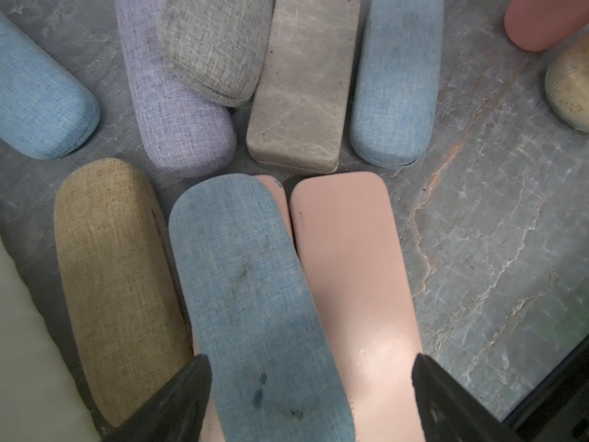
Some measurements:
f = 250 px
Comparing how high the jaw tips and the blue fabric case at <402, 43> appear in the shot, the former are lower.
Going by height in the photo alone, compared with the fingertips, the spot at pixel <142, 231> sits higher.
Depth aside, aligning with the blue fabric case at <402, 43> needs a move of 2.6 in right and 4.6 in up.
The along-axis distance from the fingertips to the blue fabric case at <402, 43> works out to 6.3 in.
